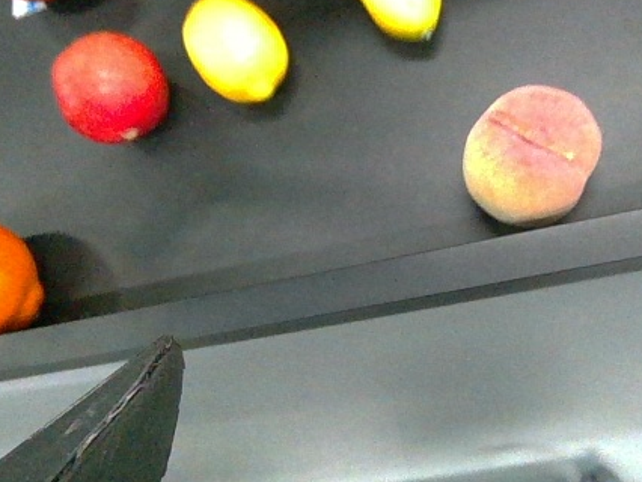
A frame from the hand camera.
Input: Moving the red fruit at (110, 86) toward the peach: is that a move to the left or to the right in this view?
Output: Right
Input: Is the red fruit at (110, 86) more than 110 mm wide? (yes/no)
Output: No
